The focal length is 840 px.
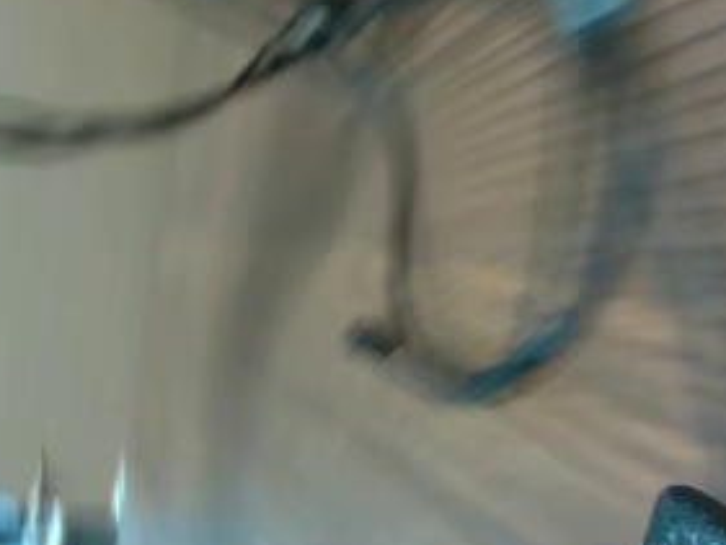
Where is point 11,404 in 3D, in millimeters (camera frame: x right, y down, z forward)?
(-423, 160, 971)

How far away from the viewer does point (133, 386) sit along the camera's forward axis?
3.338 ft

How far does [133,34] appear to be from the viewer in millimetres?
973

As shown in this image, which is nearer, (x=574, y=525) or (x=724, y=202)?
(x=724, y=202)

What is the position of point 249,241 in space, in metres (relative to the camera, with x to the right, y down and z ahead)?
(-0.078, -0.021, 0.563)

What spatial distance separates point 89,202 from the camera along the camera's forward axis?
3.204 ft

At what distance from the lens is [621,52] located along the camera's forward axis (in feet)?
0.734

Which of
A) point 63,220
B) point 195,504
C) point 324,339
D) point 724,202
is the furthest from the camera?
point 63,220

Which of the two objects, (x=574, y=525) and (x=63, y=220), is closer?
(x=574, y=525)

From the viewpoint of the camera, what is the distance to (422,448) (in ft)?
0.966

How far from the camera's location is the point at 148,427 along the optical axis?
85.0 cm

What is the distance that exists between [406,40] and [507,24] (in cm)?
8.2

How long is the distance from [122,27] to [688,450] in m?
0.919

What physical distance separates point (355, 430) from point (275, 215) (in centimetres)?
19.2

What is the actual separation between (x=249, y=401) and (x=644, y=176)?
34.1cm

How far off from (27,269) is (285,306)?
23.90 inches

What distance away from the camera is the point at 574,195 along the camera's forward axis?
0.769 ft

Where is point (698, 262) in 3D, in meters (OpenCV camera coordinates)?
(0.071, -0.003, 0.191)

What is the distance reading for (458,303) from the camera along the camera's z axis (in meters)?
0.285

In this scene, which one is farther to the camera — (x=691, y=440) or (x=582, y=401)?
(x=582, y=401)

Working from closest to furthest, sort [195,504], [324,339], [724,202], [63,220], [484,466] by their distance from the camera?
[724,202], [484,466], [324,339], [195,504], [63,220]

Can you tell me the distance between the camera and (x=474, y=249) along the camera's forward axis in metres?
0.281

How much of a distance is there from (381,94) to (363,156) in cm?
2.9
